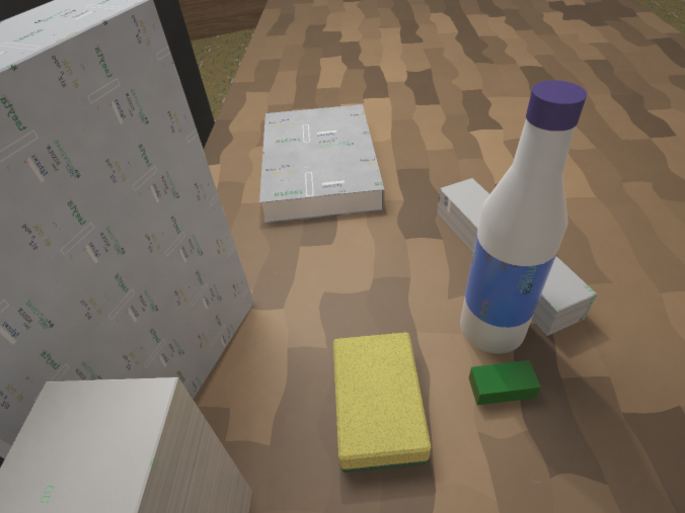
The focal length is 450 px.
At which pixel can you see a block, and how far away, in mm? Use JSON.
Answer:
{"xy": [504, 382], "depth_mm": 357}

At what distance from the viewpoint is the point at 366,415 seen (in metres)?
0.338

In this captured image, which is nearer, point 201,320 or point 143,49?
point 143,49

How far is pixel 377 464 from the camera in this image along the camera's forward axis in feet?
1.080

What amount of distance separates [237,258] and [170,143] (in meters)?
0.136

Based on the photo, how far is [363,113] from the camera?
0.651 meters

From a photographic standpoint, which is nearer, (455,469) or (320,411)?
(455,469)

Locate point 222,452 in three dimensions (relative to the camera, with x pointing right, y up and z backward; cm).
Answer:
(-7.1, -11.8, -27.3)

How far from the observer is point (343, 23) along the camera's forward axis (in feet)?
3.328

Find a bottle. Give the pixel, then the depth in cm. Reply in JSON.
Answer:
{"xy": [522, 224], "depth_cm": 29.5}

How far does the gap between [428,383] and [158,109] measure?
0.292m

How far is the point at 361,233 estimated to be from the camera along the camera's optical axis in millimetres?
520

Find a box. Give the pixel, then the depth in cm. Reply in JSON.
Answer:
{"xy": [82, 214], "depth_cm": 24.7}

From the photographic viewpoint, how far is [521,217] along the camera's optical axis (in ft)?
0.961

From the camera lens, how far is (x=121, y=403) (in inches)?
8.20

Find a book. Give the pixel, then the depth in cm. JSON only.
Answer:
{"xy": [318, 165], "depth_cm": 56.5}

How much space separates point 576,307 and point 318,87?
1.928 feet

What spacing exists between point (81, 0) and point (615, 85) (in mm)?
784

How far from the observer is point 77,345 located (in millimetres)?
262

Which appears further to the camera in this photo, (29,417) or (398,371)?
(398,371)

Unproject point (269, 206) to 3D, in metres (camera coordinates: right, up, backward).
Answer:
(-0.086, 0.058, -0.529)
